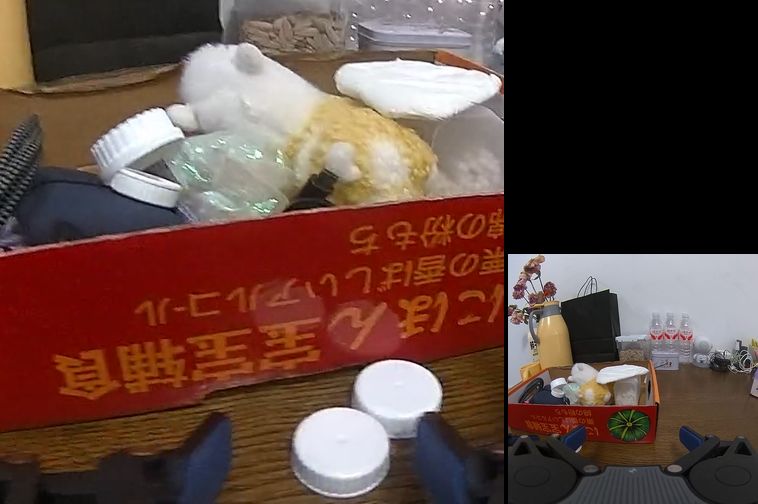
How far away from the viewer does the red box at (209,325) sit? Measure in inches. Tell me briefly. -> It's about 6.7 in away.
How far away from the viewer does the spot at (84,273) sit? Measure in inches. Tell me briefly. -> It's about 6.0 in away.
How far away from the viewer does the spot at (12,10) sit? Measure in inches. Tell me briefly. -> It's about 15.9 in away.
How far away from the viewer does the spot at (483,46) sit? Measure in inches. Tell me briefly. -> It's about 23.7 in away.
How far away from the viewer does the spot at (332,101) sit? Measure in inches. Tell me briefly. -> It's about 10.3 in away.
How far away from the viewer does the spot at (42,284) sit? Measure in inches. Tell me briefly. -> It's about 5.9 in away.
